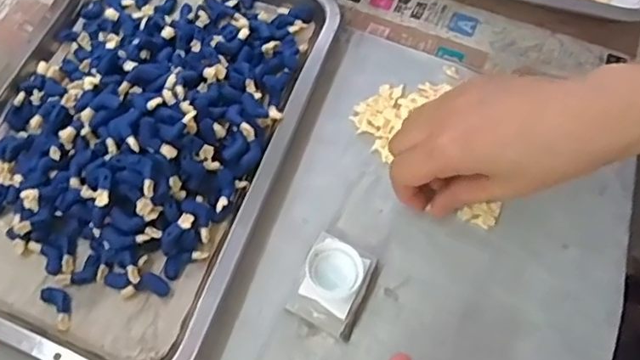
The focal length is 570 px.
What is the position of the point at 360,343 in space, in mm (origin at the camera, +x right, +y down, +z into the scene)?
(21, 92, 342)

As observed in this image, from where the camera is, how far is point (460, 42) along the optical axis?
434 millimetres

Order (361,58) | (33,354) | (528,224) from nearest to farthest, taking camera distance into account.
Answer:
(33,354), (528,224), (361,58)

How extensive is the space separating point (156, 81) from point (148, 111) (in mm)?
34

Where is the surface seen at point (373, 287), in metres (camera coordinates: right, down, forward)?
(0.029, 0.062, 0.351)

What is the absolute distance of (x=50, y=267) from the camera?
337mm

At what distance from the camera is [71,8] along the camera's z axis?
0.42 meters

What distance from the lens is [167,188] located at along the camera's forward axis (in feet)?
1.12

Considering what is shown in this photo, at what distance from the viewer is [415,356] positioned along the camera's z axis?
0.34 m

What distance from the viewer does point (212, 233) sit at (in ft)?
1.17

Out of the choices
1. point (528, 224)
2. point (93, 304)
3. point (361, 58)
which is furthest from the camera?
point (361, 58)

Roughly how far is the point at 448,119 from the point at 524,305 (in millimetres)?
119

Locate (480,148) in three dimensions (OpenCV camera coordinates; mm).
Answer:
(83, -18, 318)

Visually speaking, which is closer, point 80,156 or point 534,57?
point 80,156

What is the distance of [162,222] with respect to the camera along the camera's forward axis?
1.128 ft

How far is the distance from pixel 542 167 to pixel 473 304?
9.2 centimetres

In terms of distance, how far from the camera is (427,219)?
0.38 metres

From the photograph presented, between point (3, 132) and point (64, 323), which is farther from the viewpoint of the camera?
point (3, 132)

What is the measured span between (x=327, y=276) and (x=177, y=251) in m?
0.09

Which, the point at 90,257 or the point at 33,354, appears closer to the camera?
the point at 33,354

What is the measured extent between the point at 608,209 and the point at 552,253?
0.05 m

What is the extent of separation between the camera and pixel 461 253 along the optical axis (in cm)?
36.9

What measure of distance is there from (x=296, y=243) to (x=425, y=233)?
0.262ft
